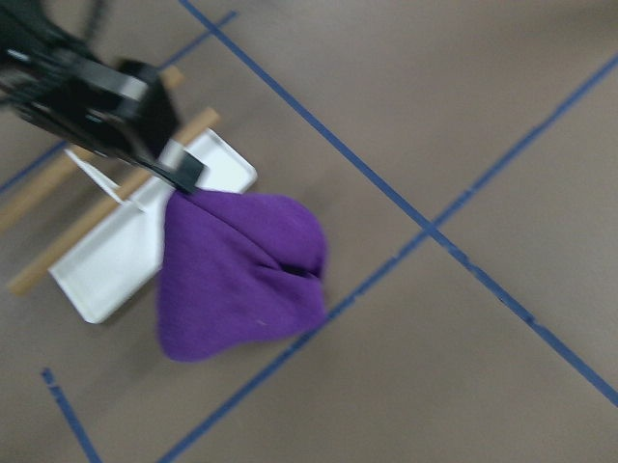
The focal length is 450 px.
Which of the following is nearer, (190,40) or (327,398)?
(327,398)

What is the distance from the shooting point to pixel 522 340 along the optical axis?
412mm

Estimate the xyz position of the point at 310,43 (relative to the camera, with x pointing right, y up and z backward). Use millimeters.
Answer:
(0, 238, -570)

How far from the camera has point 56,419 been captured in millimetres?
455

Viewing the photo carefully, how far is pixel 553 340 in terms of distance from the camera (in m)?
0.408

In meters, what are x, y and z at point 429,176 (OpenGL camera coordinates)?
(0.128, 0.058, -0.482)

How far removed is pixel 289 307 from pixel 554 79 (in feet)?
1.267

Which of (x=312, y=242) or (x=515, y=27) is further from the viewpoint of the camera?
(x=515, y=27)

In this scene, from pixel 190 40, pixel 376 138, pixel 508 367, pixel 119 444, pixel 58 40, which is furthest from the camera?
pixel 190 40

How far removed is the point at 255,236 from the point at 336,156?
14.9 cm

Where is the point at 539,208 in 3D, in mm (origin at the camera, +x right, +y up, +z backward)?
(231, 21, -451)

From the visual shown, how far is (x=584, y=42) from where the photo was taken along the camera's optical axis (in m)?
0.507

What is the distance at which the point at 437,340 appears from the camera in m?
0.423

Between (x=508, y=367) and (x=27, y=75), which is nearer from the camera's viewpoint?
(x=27, y=75)

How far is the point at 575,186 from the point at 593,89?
12.1 cm

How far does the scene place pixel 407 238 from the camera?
46.2 cm

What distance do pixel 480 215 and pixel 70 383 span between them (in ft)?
1.508

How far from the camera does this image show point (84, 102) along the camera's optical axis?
253 millimetres

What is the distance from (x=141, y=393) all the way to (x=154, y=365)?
1.14 inches

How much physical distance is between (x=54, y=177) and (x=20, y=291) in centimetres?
10.7

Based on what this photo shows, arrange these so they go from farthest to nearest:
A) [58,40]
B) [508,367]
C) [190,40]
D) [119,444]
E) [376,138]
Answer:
[190,40] > [376,138] > [119,444] > [508,367] > [58,40]

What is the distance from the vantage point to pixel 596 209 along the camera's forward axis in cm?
44.1

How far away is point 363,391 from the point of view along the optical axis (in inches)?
16.48
